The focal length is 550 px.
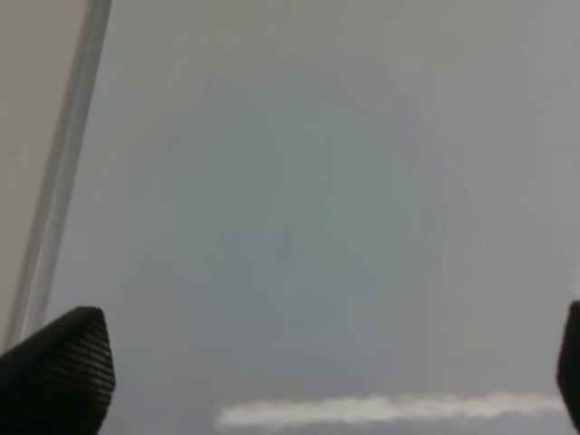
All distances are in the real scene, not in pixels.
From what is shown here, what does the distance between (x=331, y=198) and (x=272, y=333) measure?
109mm

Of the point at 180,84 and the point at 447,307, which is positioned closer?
the point at 447,307

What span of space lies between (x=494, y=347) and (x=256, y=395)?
16.0 cm

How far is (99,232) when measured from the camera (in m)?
0.41

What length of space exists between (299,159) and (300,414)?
0.605ft

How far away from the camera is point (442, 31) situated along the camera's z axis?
46.9 cm

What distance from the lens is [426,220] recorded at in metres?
0.40

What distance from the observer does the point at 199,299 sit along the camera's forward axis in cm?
38.6

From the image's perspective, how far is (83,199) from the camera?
0.42 m

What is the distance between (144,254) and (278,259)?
0.10 m

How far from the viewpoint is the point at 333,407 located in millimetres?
357

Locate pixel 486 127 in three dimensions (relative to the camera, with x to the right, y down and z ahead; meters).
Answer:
(0.153, -0.068, 0.432)

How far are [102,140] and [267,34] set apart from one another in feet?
0.54

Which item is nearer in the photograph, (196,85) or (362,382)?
(362,382)

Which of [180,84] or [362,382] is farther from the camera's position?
[180,84]

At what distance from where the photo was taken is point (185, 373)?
0.37m

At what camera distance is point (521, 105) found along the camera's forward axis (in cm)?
43.8

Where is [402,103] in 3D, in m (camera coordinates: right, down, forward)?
(0.091, -0.088, 0.442)

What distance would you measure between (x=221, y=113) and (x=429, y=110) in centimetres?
16.5

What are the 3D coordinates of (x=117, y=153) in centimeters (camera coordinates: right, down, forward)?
(-13.4, -4.7, 43.2)

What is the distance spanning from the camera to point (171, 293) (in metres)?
0.39
